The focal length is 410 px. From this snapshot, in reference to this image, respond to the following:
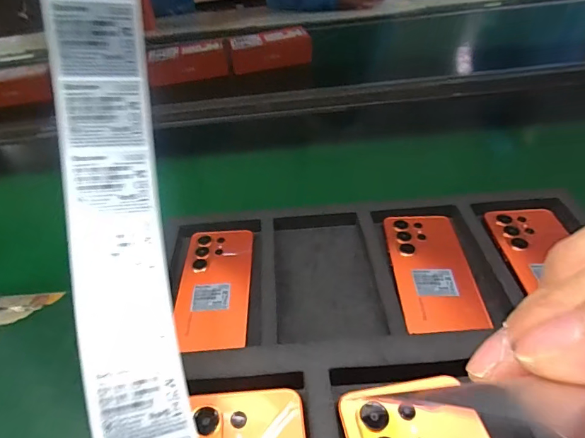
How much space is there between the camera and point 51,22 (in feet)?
0.638

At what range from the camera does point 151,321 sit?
20.6 cm

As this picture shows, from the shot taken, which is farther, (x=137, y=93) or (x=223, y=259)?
(x=223, y=259)

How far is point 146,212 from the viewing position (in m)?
0.219

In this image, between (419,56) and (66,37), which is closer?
(66,37)

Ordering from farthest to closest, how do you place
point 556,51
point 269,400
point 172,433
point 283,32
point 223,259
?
point 556,51 > point 283,32 > point 223,259 > point 269,400 > point 172,433

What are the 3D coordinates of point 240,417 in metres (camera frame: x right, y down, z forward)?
(-0.032, 0.120, 0.248)

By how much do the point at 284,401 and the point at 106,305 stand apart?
0.125m

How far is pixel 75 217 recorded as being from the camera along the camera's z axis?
0.203m

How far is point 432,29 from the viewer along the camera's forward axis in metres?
1.978

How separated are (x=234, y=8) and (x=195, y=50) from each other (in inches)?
27.29

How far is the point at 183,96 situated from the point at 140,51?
0.861 m

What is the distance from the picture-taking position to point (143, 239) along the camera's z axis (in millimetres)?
216

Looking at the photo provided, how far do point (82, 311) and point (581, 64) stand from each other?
3.186ft

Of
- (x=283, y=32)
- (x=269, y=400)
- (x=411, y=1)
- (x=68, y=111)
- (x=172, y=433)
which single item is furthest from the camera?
(x=411, y=1)

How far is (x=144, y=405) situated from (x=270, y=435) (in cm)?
8.9

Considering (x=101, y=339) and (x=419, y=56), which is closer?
(x=101, y=339)

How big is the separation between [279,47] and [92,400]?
92.3 centimetres

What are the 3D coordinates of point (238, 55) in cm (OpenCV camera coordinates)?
(-12.6, -37.8, 94.8)

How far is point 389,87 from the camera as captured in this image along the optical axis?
2.780 ft

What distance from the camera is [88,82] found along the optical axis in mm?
211

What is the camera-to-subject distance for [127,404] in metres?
0.180

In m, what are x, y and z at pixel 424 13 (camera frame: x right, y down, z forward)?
(0.378, -0.593, 1.227)
